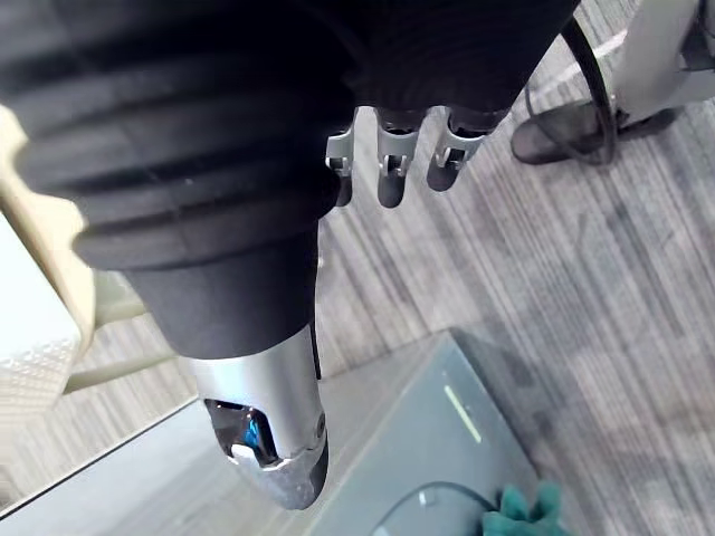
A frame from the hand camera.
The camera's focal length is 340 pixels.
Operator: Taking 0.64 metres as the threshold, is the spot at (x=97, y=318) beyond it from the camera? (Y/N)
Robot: N
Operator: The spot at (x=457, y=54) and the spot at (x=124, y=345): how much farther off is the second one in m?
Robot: 1.150
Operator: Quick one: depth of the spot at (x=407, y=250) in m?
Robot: 0.624
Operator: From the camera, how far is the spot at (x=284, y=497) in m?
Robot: 0.084
